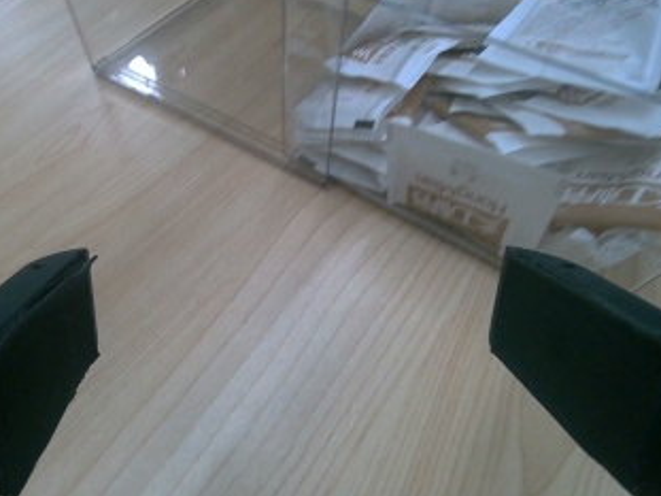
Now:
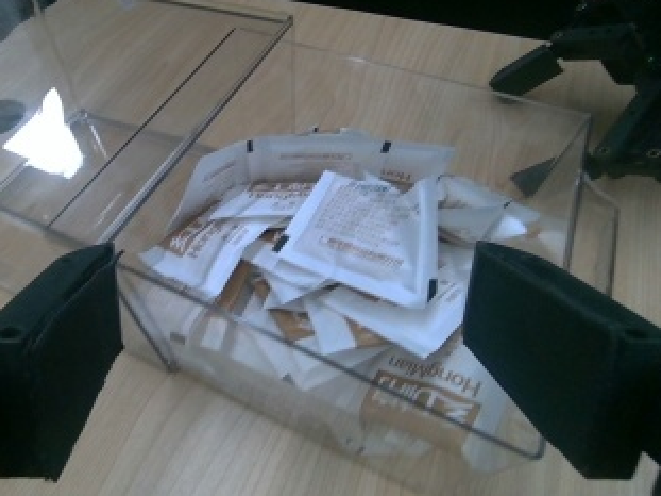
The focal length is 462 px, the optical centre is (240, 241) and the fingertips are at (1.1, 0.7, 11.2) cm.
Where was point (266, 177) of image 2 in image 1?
[446, 17]
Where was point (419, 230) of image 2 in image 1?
[656, 22]
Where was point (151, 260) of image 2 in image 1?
[334, 65]
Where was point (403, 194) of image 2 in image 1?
out of view
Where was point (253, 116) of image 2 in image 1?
out of view
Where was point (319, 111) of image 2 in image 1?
out of view
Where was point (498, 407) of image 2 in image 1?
out of view
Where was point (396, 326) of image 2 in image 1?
[611, 119]
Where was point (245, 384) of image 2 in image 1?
[408, 196]
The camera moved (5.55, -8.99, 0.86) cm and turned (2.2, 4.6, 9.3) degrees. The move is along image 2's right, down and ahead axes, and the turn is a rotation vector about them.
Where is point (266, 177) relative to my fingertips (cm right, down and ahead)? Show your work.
Match in image 1: (446, 17)
Lens distortion: small
Corrected for the turn = (446, 17) rotated by (-2.2, -4.6, -9.3) degrees = (365, 19)
Shift in y = 19 − 177 = -158 px
Pixels from centre = 19 − 241 = -222 px
Depth = (focal length × move down − pixels from centre × move ahead) ÷ shift = (462 × (-8.99) − (-222) × 0.86) ÷ (-158) = (-4153.38 − (-190.92)) ÷ (-158) = -3962.46 ÷ (-158) = 25.1 cm
Right of the camera = (x − centre x) × depth ÷ focal length = (266 − 240) × 25.1 ÷ 462 = 1.4 cm
Down from the camera = (y − centre y) × depth ÷ focal length = (177 − 241) × 25.1 ÷ 462 = -3.5 cm
Offset = (right, down, depth) − fingertips = (1.4, -3.5, 25.1) − (1.1, 0.7, 11.2) = (0.3, -4.2, 13.9) cm
Between the fingers? no
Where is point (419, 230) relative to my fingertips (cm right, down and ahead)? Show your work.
Match in image 1: (656, 22)
Lens distortion: small
Corrected for the turn = (656, 22) rotated by (-2.2, -4.6, -9.3) degrees = (551, 0)
Shift in y = 0 − 230 = -230 px
Pixels from centre = 0 − 241 = -241 px
Depth = (focal length × move down − pixels from centre × move ahead) ÷ shift = (462 × (-8.99) − (-241) × 0.86) ÷ (-230) = (-4153.38 − (-207.26)) ÷ (-230) = -3946.12 ÷ (-230) = 17.2 cm
Right of the camera = (x − centre x) × depth ÷ focal length = (419 − 240) × 17.2 ÷ 462 = 6.7 cm
Down from the camera = (y − centre y) × depth ÷ focal length = (230 − 241) × 17.2 ÷ 462 = -0.4 cm
Offset = (right, down, depth) − fingertips = (6.7, -0.4, 17.2) − (1.1, 0.7, 11.2) = (5.6, -1.1, 6.0) cm
Between the fingers? no
